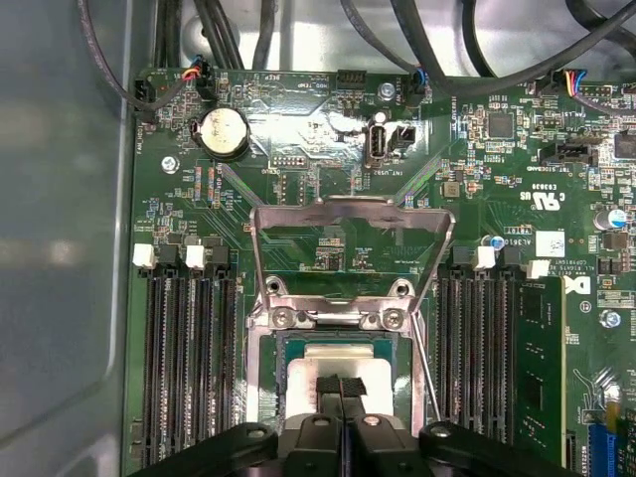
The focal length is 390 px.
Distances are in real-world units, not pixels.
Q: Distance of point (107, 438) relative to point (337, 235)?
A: 12.8 centimetres
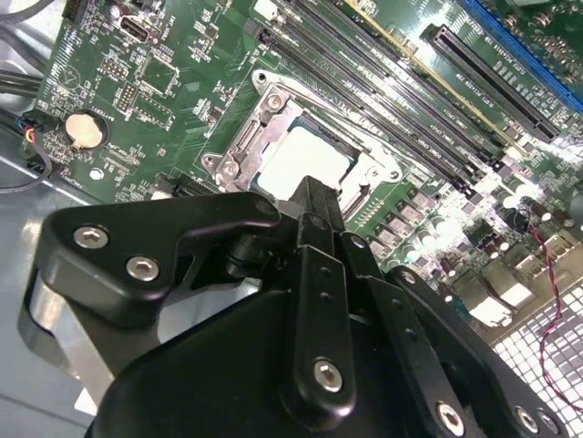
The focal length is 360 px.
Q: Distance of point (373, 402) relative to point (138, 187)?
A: 19.7 centimetres
